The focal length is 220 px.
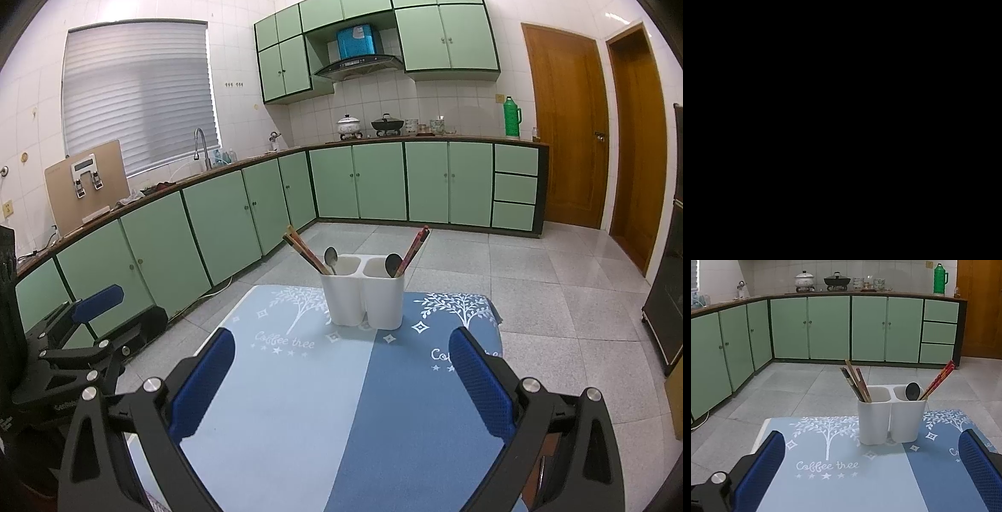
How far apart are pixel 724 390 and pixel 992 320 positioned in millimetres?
3150

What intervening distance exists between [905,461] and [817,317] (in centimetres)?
198.6

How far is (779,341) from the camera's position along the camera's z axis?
7.739 ft

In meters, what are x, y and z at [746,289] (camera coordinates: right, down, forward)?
(-1.328, -1.208, 2.383)

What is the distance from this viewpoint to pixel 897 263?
7.302 feet

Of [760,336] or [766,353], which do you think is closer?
[760,336]

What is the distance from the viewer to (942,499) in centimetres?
33.0

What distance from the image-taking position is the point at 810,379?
6.651 ft

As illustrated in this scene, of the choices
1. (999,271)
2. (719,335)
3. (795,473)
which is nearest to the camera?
(795,473)

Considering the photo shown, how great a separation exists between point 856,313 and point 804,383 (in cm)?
85.3

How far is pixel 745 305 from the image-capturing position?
1.759 m

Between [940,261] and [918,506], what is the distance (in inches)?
105.31

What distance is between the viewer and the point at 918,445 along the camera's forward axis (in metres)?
0.472

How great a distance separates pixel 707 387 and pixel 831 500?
145.9cm

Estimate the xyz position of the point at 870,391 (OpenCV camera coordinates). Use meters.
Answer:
(0.053, 0.012, 0.485)

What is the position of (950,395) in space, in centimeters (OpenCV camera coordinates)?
(87.1, 9.1, 167.4)

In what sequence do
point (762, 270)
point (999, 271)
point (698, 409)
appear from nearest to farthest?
point (698, 409)
point (999, 271)
point (762, 270)

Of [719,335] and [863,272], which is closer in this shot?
[719,335]

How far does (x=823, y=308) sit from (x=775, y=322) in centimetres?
58.4

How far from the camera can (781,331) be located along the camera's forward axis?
7.533 feet

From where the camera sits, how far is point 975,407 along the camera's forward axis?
58.10 inches

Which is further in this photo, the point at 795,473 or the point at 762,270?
the point at 762,270

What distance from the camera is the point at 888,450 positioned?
46.8 cm
